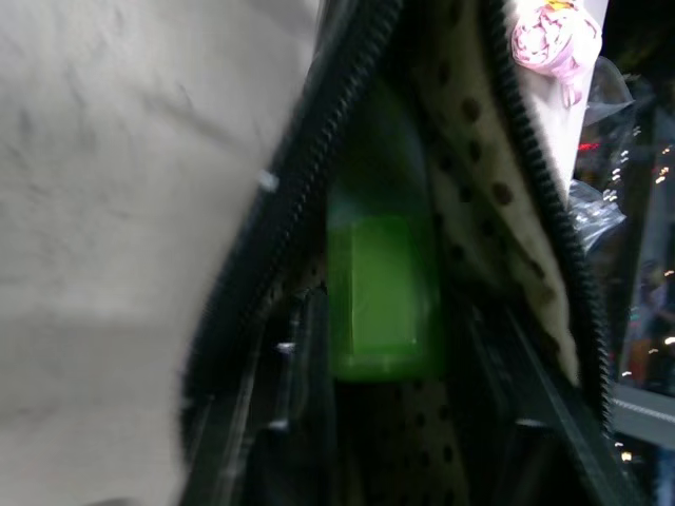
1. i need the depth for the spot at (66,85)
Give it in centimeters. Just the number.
13.4
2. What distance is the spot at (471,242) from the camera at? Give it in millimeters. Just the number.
78
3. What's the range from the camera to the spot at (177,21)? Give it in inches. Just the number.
6.2
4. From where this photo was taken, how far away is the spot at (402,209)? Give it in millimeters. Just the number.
86
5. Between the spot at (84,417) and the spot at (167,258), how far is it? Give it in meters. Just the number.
0.063
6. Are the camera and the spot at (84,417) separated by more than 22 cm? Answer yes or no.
No
